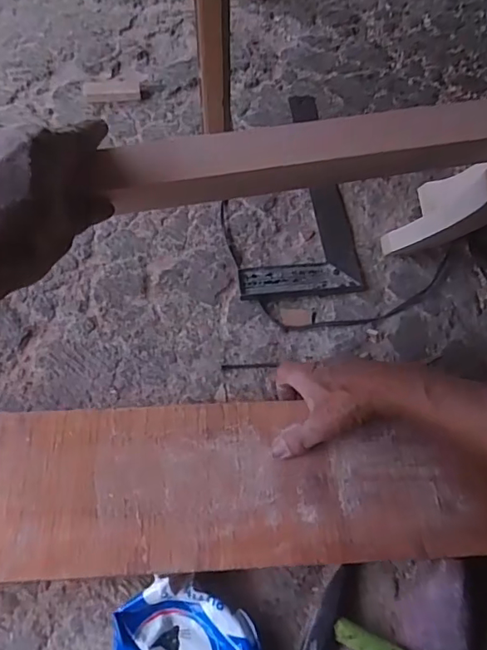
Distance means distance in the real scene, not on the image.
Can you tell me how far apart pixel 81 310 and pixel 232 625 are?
386 millimetres

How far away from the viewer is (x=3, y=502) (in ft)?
1.567

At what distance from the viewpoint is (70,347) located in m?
0.619

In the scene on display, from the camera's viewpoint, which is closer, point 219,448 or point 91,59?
point 219,448

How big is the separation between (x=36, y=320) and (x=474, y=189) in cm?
50.4

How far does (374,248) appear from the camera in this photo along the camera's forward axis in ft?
2.261

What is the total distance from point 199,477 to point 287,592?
0.478 feet

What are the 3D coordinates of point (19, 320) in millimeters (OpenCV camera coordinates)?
(-273, -6, 637)

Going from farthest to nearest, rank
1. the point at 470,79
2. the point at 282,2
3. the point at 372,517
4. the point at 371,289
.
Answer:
1. the point at 282,2
2. the point at 470,79
3. the point at 371,289
4. the point at 372,517

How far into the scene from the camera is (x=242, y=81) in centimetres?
82.6

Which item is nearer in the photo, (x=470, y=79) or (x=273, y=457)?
(x=273, y=457)

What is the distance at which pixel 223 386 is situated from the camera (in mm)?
600

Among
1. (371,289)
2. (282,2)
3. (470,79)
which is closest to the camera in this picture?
(371,289)

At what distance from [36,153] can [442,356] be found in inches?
19.90

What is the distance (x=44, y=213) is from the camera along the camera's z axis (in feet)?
0.887

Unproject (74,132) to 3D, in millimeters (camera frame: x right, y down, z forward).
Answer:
(-100, -114, 308)

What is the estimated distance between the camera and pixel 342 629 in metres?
0.482

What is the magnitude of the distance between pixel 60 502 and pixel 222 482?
15.0 cm

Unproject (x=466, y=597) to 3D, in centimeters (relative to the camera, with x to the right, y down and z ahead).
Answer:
(20.6, 25.1, 48.1)

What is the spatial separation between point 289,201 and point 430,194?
186 mm

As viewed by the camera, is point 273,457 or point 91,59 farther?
point 91,59

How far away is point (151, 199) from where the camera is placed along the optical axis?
362 millimetres

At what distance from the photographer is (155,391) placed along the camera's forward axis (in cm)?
59.6
